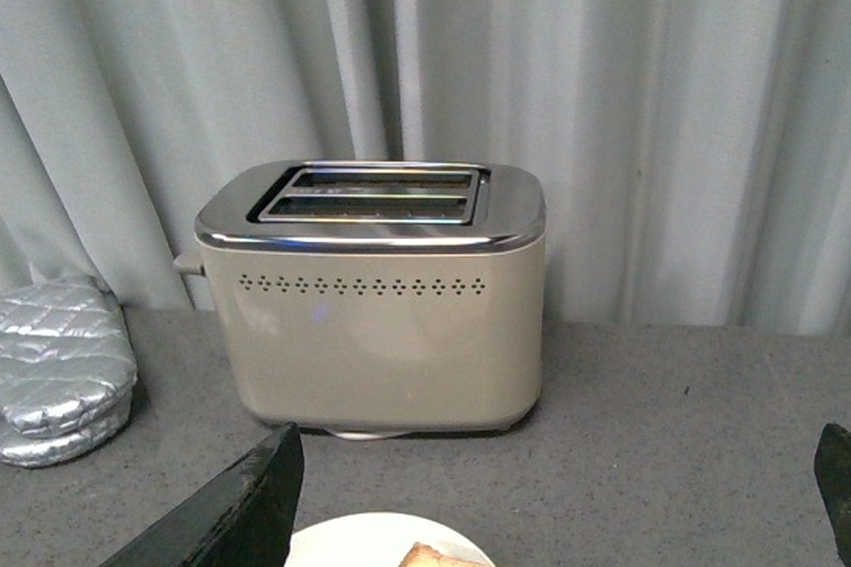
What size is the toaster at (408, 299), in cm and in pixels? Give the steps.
Real size ≈ 23.5 cm
Edge pixels: (213, 297), (541, 302)
Size in pixels = √((541 − 213)² + (302 − 297)²) = 328 px
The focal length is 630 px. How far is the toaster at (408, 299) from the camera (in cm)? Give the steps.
Distance = focal length × real size ÷ size in pixels = 630 × 23.5 ÷ 328 = 45.1 cm
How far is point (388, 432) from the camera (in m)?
0.501
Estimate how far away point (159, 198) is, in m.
0.645
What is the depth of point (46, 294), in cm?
63.9
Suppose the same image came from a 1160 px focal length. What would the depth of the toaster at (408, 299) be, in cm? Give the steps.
Distance = focal length × real size ÷ size in pixels = 1160 × 23.5 ÷ 328 = 83.1 cm
